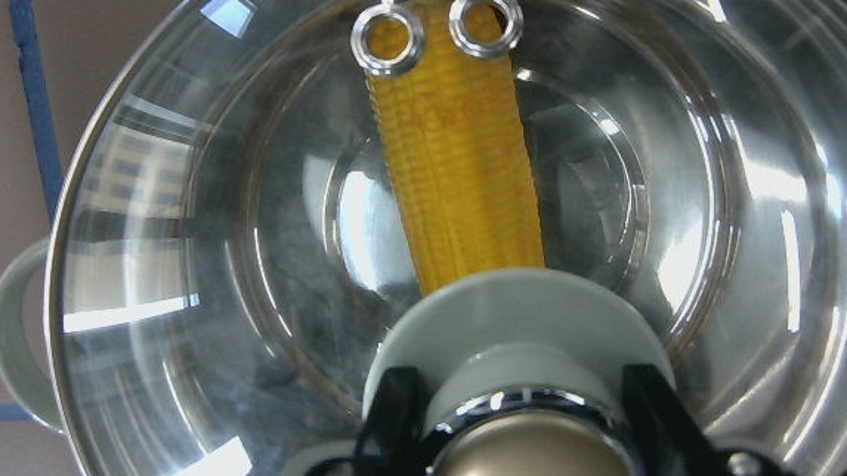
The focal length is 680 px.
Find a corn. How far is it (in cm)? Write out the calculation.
Position in the image: (450, 116)
Opposite edges: (384, 154), (519, 121)
Span in pixels = √((519 − 384)² + (154 − 121)²) = 139 px
True span ≈ 4.8 cm
Depth = focal length × true span ÷ span in pixels = 680 × 4.8 ÷ 139 = 23.5 cm
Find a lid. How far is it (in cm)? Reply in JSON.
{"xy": [732, 148], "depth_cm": 25.2}
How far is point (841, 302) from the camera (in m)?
0.21
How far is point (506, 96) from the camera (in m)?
0.23
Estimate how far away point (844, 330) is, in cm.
21.4
